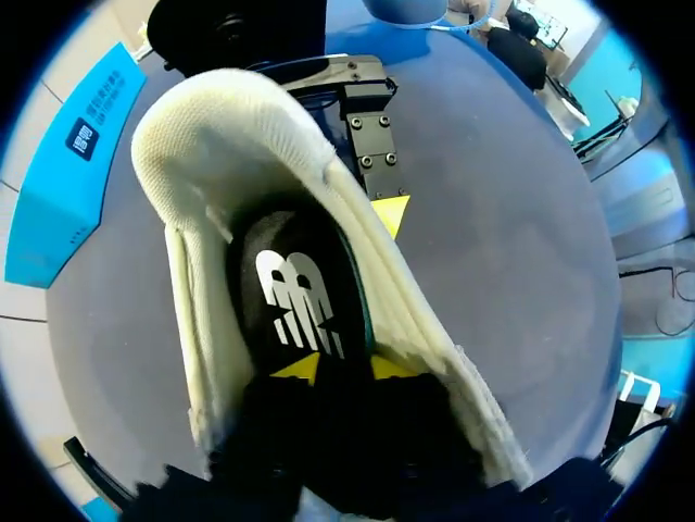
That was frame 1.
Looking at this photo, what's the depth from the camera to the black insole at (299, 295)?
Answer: 11.1 cm.
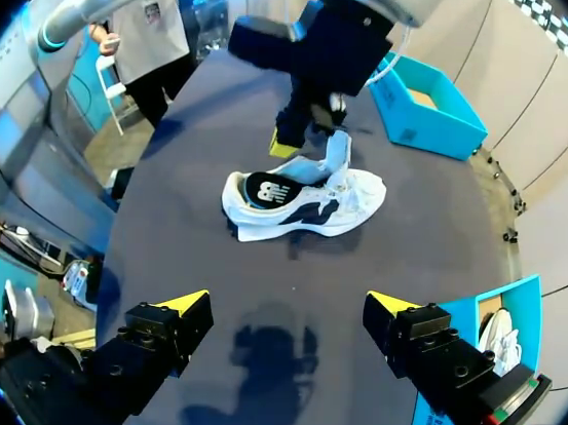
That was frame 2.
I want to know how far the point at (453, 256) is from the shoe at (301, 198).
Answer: I'd say 37.5 cm.
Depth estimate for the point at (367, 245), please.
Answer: About 37.4 cm from the camera.
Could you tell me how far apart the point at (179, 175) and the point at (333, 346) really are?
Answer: roughly 45.2 cm
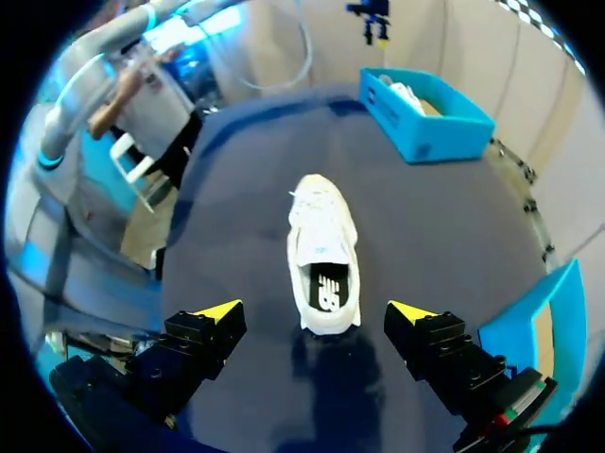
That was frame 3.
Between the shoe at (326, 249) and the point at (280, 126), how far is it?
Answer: Just about 49.8 cm.
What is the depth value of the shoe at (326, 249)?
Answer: About 24.9 cm.
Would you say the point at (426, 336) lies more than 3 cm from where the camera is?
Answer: Yes.
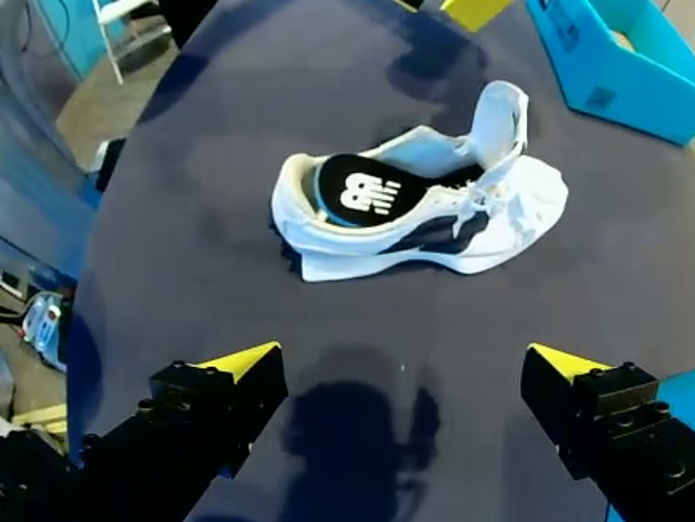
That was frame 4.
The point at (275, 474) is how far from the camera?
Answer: Approximately 26.8 cm.
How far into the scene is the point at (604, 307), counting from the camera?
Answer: It's about 29.8 cm away.
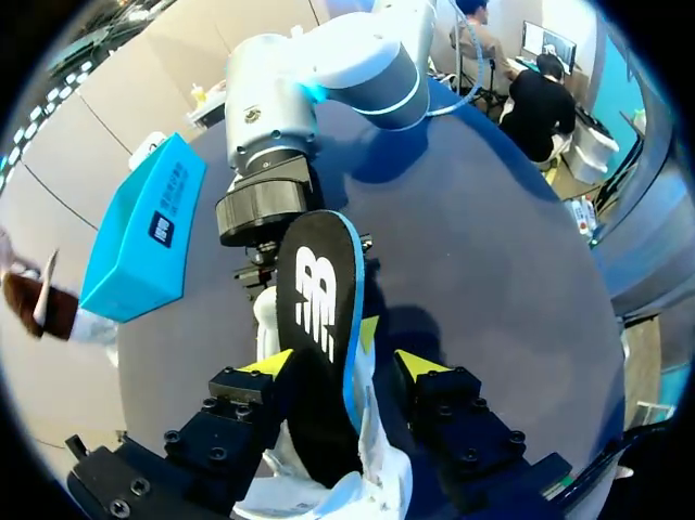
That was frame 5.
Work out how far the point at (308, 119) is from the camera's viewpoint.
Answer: The camera is 17.8 cm from the point at (308, 119).
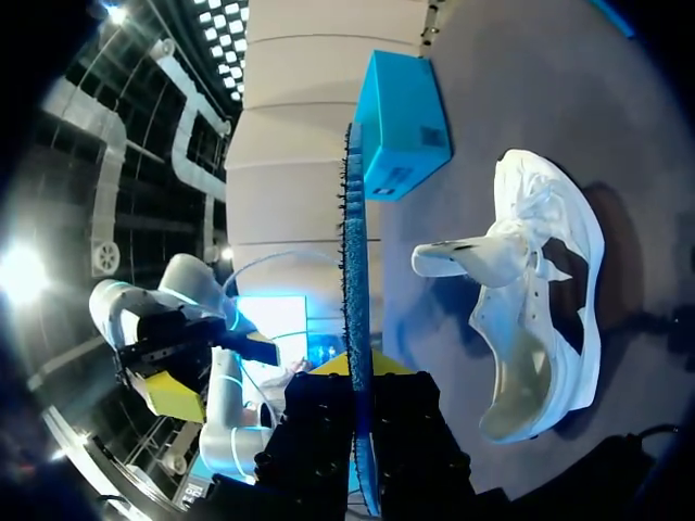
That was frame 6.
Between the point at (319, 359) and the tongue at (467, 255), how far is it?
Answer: Roughly 225.1 cm.
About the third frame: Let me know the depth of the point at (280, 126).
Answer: Around 56.9 cm.
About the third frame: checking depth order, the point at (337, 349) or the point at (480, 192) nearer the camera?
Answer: Closer: the point at (337, 349)
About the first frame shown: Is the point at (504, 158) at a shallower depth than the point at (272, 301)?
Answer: No.
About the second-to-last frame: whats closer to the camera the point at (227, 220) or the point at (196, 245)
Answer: the point at (227, 220)
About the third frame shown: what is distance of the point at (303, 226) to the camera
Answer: Roughly 27.9 cm.
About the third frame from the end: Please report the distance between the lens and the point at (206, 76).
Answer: The camera is 42.1 cm from the point at (206, 76).
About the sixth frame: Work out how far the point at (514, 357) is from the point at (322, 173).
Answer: 187.9 cm or so.
